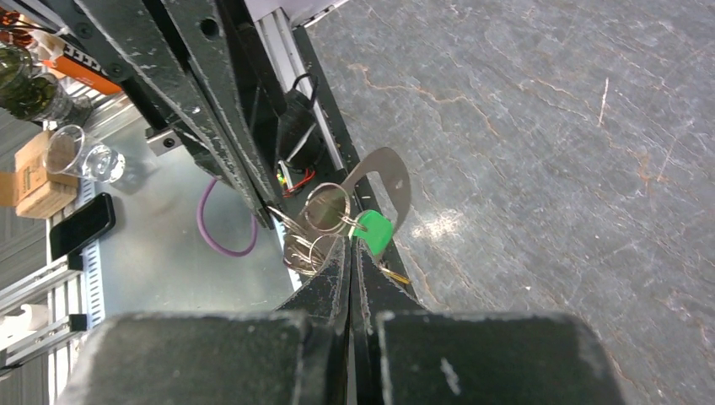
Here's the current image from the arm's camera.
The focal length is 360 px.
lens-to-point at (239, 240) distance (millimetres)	556
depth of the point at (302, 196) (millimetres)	536
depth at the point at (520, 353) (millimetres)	32
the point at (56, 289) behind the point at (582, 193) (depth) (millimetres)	219
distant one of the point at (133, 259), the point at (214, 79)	point at (133, 259)
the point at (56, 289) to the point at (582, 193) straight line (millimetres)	854
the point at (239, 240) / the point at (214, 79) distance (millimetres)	442
